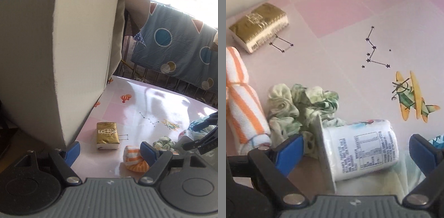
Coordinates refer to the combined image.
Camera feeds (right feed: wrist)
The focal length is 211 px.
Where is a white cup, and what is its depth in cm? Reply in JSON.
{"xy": [361, 149], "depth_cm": 15.9}
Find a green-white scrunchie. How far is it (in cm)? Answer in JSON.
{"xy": [299, 105], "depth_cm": 20.1}
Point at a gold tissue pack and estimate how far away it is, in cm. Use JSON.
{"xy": [260, 26], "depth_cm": 25.8}
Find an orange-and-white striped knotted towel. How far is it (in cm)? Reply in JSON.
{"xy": [236, 97], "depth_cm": 17.6}
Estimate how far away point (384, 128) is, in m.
0.174
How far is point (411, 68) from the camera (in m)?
0.267
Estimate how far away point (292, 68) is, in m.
0.263
